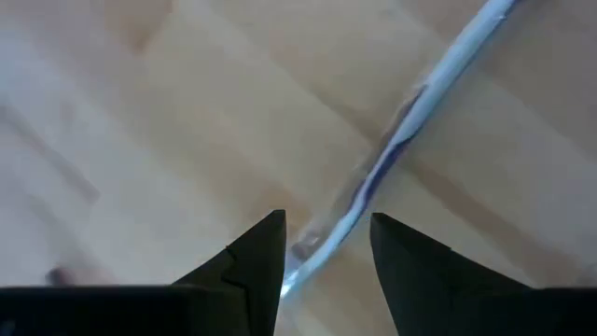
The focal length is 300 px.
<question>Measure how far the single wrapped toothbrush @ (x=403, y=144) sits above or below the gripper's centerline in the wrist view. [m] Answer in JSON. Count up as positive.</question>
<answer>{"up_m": 0.023}</answer>
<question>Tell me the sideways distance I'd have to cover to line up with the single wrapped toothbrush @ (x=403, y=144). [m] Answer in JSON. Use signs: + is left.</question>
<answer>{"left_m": -0.032}</answer>
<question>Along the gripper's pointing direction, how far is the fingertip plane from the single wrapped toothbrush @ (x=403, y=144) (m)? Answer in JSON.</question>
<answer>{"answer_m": 0.024}</answer>
